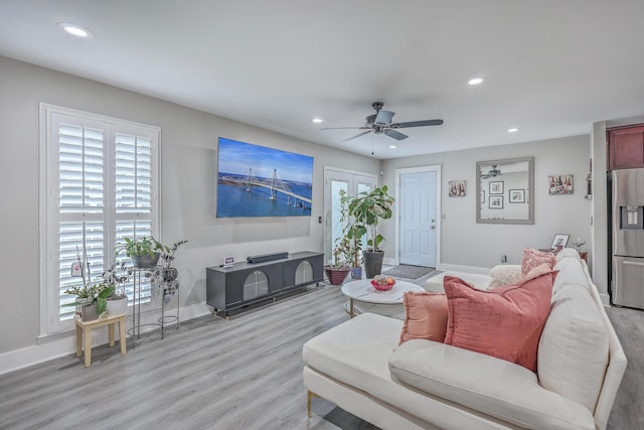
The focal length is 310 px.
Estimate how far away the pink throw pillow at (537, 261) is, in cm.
297.7
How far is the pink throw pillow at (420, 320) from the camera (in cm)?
168.2
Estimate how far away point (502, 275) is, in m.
3.208
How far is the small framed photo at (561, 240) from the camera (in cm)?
502.3
